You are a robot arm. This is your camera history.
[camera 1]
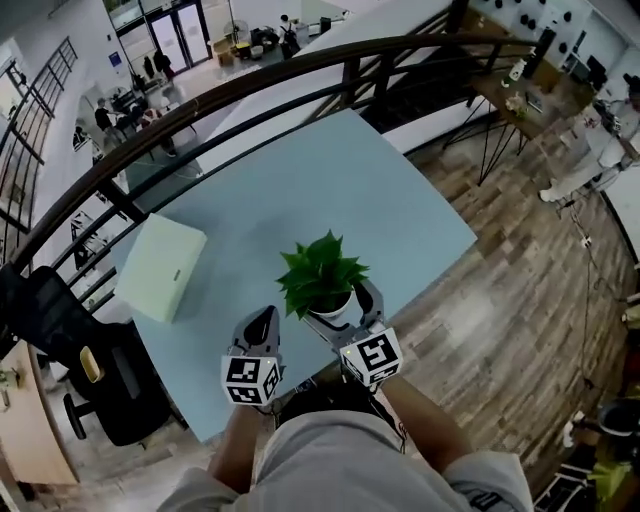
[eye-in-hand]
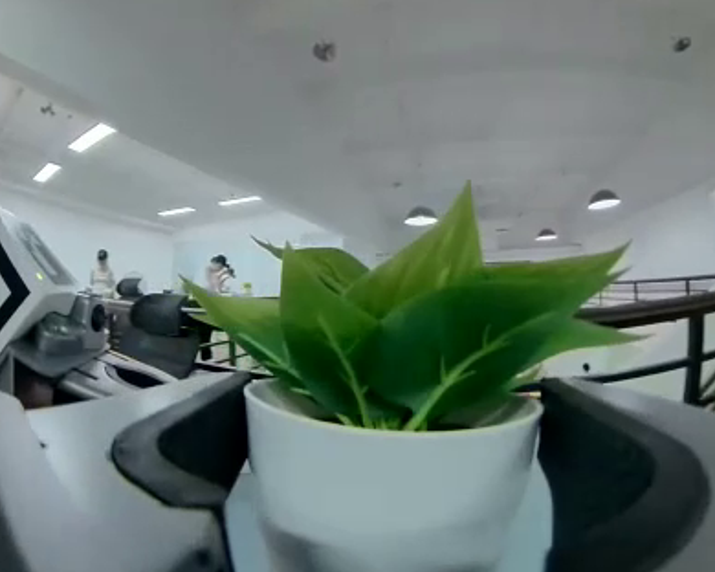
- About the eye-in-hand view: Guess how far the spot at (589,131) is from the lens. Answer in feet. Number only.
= 9.9
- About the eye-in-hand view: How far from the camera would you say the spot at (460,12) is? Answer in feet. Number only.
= 5.7
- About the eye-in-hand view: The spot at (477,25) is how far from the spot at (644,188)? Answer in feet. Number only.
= 14.0
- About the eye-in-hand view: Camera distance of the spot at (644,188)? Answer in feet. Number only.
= 10.4
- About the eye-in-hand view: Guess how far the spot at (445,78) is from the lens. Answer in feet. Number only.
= 8.8
